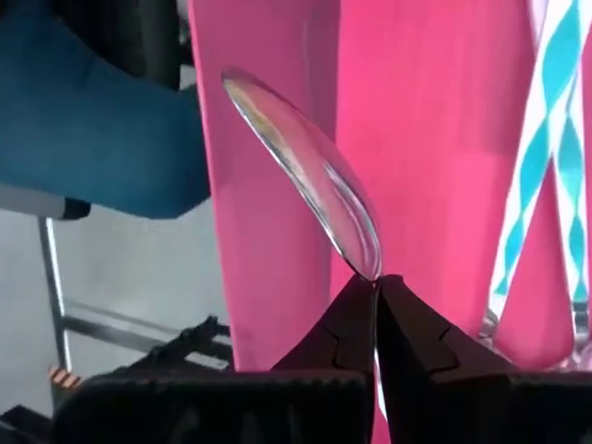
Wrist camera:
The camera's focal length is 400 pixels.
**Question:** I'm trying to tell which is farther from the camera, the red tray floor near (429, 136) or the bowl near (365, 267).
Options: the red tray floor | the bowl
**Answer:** the red tray floor

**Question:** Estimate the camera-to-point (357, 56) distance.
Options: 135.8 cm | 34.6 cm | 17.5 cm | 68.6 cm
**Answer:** 17.5 cm

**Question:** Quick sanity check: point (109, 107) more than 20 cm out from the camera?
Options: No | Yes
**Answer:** Yes

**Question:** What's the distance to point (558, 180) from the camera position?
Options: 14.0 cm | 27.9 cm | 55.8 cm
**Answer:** 14.0 cm

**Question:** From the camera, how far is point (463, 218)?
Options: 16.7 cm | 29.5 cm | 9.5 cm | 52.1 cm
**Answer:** 16.7 cm

